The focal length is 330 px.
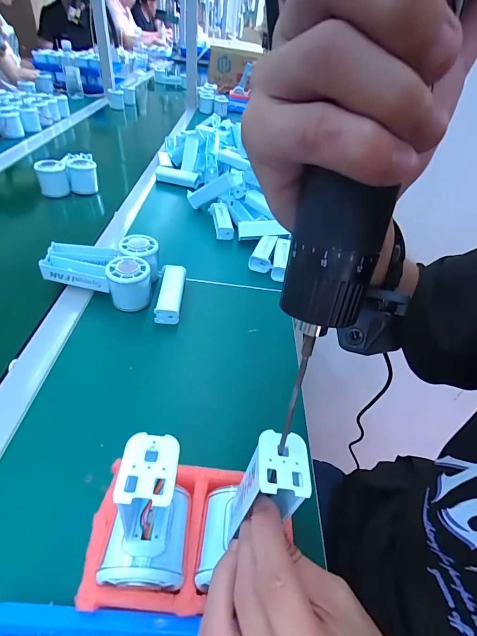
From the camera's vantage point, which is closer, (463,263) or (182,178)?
(463,263)

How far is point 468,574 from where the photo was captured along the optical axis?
237 mm

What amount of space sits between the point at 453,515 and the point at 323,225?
248 mm

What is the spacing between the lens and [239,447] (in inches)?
16.80

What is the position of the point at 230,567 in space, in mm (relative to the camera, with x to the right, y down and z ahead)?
(-4, 129, 170)

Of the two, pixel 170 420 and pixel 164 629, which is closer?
pixel 164 629

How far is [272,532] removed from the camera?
0.510ft

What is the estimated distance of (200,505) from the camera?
25.8cm

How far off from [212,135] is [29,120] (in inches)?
22.60

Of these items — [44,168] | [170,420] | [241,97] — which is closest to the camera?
[170,420]

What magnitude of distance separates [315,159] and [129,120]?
5.852 ft

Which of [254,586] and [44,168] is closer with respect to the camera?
[254,586]

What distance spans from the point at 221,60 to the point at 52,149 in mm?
1376

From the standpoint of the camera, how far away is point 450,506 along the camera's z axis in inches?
9.53

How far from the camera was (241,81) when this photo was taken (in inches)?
81.40

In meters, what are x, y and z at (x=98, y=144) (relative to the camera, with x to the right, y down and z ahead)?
(-0.712, -0.879, 1.666)

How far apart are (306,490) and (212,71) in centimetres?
253.7

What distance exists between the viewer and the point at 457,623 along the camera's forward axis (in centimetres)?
24.2

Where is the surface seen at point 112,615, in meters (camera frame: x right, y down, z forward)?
(-0.083, 0.195, 0.215)

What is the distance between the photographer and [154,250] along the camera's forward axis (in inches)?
19.26

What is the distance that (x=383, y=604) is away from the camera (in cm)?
30.0

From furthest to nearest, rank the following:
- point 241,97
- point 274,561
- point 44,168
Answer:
1. point 241,97
2. point 44,168
3. point 274,561

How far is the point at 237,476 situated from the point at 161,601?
0.310 ft
